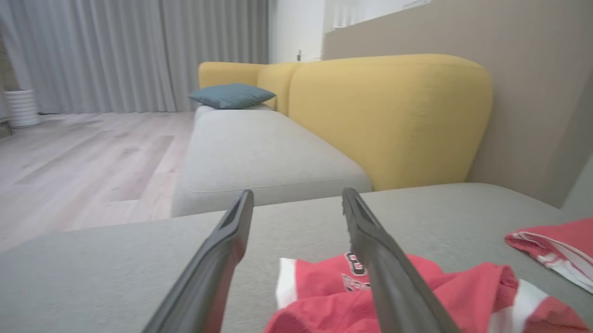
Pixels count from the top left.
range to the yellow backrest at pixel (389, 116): 65.2 centimeters
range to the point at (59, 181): 120.1 centimeters
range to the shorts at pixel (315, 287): 20.3 centimeters
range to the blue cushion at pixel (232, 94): 156.8 centimeters
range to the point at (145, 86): 301.6 centimeters
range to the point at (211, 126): 101.6 centimeters
